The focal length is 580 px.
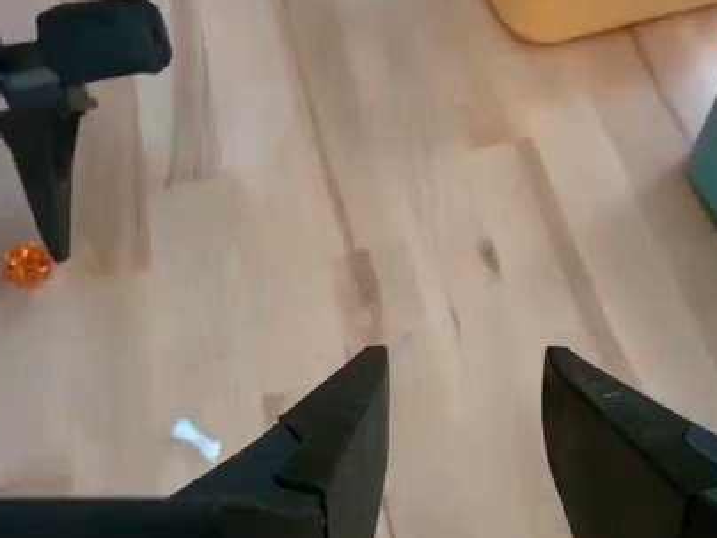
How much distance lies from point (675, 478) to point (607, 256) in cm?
25.6

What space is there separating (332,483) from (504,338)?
9.12 inches

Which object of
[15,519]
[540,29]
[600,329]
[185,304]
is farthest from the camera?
[540,29]

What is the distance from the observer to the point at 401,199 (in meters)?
0.32

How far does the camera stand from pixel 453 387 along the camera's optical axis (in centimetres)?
27.1

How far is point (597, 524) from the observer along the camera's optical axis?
0.08 meters

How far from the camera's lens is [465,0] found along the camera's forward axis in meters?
0.38

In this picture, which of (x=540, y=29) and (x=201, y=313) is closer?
(x=201, y=313)

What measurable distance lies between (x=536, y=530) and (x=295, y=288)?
161 millimetres

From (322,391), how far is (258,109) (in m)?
0.29

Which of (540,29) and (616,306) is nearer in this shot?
(616,306)

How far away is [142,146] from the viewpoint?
341 millimetres

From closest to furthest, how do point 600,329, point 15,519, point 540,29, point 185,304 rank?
point 15,519
point 600,329
point 185,304
point 540,29

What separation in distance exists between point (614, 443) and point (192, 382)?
239 mm

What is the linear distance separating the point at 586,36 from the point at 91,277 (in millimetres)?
325

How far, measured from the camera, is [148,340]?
292mm

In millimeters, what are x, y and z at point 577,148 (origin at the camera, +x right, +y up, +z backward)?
(127, 70, -323)

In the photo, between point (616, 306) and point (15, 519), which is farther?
point (616, 306)

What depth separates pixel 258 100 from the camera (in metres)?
0.35

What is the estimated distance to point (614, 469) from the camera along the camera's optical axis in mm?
72

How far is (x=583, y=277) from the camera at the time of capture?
0.950 feet

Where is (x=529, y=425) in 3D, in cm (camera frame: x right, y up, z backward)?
(8.0, -7.3, -26.1)

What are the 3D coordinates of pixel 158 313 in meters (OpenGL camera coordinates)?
(-0.098, -0.022, -0.298)
